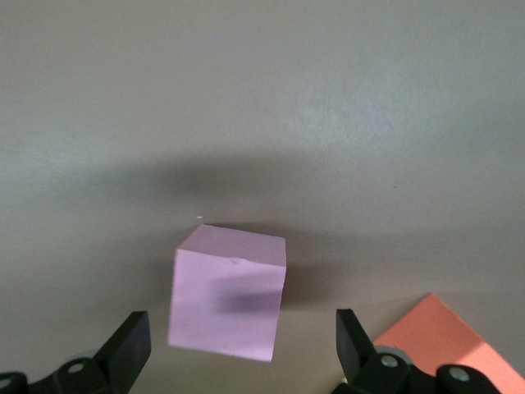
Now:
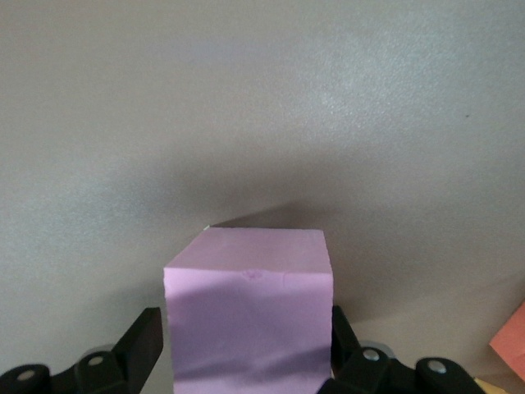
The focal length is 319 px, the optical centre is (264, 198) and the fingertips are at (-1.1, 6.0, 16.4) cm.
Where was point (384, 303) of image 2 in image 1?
[310, 300]
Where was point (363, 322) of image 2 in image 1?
[293, 311]
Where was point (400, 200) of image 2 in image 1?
[339, 231]
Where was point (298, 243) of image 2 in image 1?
[266, 244]
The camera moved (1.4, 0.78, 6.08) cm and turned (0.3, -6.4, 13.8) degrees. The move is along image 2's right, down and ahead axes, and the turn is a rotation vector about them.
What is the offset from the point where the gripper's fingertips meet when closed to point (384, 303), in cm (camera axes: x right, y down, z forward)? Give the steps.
Same point in image 1: (310, 300)
Lens distortion: small
Corrected for the turn = (310, 300) rotated by (-0.3, 6.4, -13.8) degrees = (371, 286)
Parallax in y = 286 - 303 = -17 px
Pixels from centre = 286 - 198 = 88 px
Depth = (focal length * move down - pixels from centre * move ahead) / parallax = (319 * 0.78 - 88 * 6.08) / (-17) = (248.82 - 535.04) / (-17) = -286.22 / (-17) = 16.8 cm
Right of the camera = (x - centre x) * depth / focal length = (384 - 264) * 16.8 / 319 = 6.3 cm
Down from the camera = (y - centre y) * depth / focal length = (303 - 198) * 16.8 / 319 = 5.5 cm
Offset = (right, down, depth) - fingertips = (6.3, 5.5, 16.8) - (-1.1, 6.0, 16.4) = (7.4, -0.5, 0.4) cm
Would the fingertips close on that exact spot? no
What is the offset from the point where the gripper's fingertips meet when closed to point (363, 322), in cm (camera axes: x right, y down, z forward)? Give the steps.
Same point in image 1: (293, 311)
Lens distortion: small
Corrected for the turn = (293, 311) rotated by (-0.3, 6.4, -13.8) degrees = (356, 301)
Parallax in y = 301 - 322 = -21 px
Pixels from centre = 301 - 198 = 103 px
Depth = (focal length * move down - pixels from centre * move ahead) / parallax = (319 * 0.78 - 103 * 6.08) / (-21) = (248.82 - 626.24) / (-21) = -377.42 / (-21) = 18.0 cm
Right of the camera: about 5.7 cm
Down from the camera: about 7.1 cm
Offset = (right, down, depth) - fingertips = (5.7, 7.1, 18.0) - (-1.1, 6.0, 16.4) = (6.8, 1.1, 1.6) cm
Would the fingertips close on that exact spot? no
